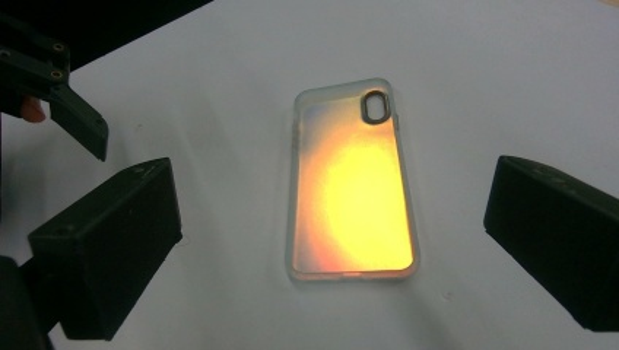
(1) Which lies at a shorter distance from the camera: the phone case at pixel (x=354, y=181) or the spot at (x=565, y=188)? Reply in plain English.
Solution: For the phone case at pixel (x=354, y=181) versus the spot at (x=565, y=188), closer to the camera is the spot at (x=565, y=188).
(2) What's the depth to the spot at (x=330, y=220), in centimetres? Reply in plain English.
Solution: From the lens, the spot at (x=330, y=220) is about 19.5 centimetres away.
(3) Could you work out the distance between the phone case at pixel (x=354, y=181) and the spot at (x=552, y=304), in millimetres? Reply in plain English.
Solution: From the phone case at pixel (x=354, y=181) to the spot at (x=552, y=304) it is 117 millimetres.
